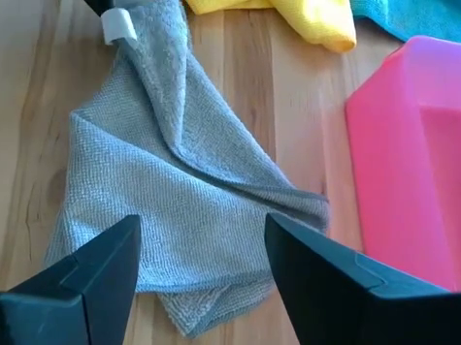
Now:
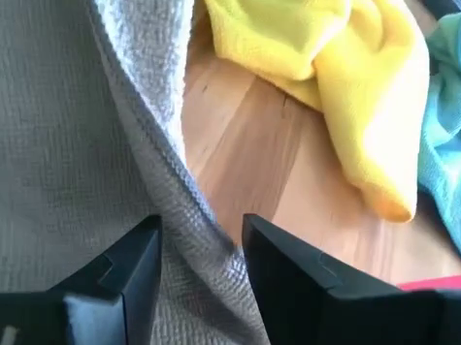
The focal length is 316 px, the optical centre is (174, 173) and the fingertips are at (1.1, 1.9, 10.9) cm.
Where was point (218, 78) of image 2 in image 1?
[204, 27]
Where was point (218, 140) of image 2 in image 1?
[223, 63]
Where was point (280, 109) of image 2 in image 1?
[248, 21]
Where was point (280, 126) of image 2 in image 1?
[253, 32]
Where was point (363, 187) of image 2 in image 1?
[320, 42]
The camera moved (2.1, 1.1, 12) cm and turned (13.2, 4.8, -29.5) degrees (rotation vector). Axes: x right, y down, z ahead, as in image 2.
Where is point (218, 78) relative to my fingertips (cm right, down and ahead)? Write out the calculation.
In image 1: (204, 27)
Lens distortion: small
With the camera's turn undone = (204, 27) rotated by (-13.2, -4.8, 29.5) degrees = (222, 130)
Disparity in y = 130 - 78 = 52 px
Pixels from centre = 130 - 173 = -43 px
Depth = (focal length * move down - pixels from centre * move ahead) / disparity = (316 * 1.1 - (-43) * 12) / 52 = (347.6 - (-516)) / 52 = 863.6 / 52 = 16.6 cm
Right of the camera = (x - centre x) * depth / focal length = (218 - 174) * 16.6 / 316 = 2.3 cm
Down from the camera = (y - centre y) * depth / focal length = (78 - 173) * 16.6 / 316 = -5.0 cm
From the fingertips = (right, down, depth) - fingertips = (2.3, -5.0, 16.6) - (1.1, 1.9, 10.9) = (1.2, -6.9, 5.7) cm
Between the fingers? no
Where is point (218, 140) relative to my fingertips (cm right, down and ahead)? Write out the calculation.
In image 1: (223, 63)
Lens distortion: small
With the camera's turn undone = (223, 63) rotated by (-13.2, -4.8, 29.5) degrees = (223, 167)
Disparity in y = 167 - 140 = 27 px
Pixels from centre = 167 - 173 = -6 px
Depth = (focal length * move down - pixels from centre * move ahead) / disparity = (316 * 1.1 - (-6) * 12) / 27 = (347.6 - (-72)) / 27 = 419.6 / 27 = 15.5 cm
Right of the camera = (x - centre x) * depth / focal length = (218 - 174) * 15.5 / 316 = 2.2 cm
Down from the camera = (y - centre y) * depth / focal length = (140 - 173) * 15.5 / 316 = -1.6 cm
From the fingertips = (right, down, depth) - fingertips = (2.2, -1.6, 15.5) - (1.1, 1.9, 10.9) = (1.1, -3.5, 4.6) cm
Between the fingers? no
